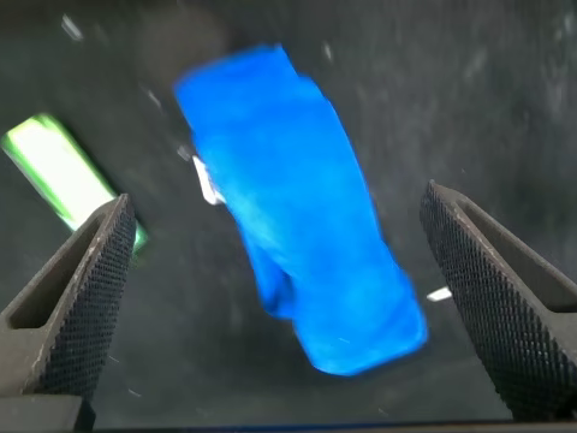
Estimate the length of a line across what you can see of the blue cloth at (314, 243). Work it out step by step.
True size ≈ 20.1 cm
Opposite edges: (234, 56), (368, 367)
Size in pixels = sqrt((368 - 234)^2 + (367 - 56)^2) = 339 px
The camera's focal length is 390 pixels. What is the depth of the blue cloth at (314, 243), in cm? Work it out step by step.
Depth = focal length * true size / size in pixels = 390 * 20.1 / 339 = 23.1 cm
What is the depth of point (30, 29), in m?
0.208
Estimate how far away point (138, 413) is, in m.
0.247
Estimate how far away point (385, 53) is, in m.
0.274
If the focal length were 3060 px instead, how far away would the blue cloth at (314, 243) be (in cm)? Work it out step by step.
Depth = focal length * true size / size in pixels = 3060 * 20.1 / 339 = 181.4 cm
